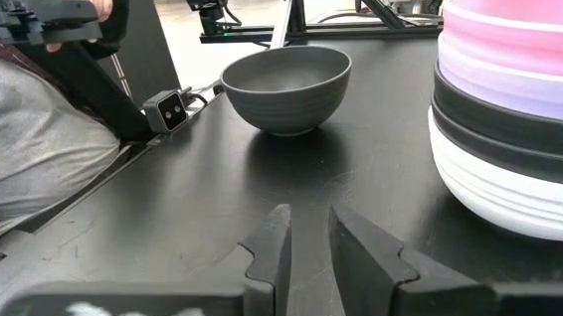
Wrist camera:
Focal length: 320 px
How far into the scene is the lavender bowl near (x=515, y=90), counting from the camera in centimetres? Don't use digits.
seventeen centimetres
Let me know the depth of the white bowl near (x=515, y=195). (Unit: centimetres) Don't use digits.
nineteen centimetres
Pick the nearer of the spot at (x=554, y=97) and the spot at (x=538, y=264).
the spot at (x=554, y=97)
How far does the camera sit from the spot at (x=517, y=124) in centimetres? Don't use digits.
seventeen centimetres
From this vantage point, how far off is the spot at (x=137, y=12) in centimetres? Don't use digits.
two hundred forty-five centimetres
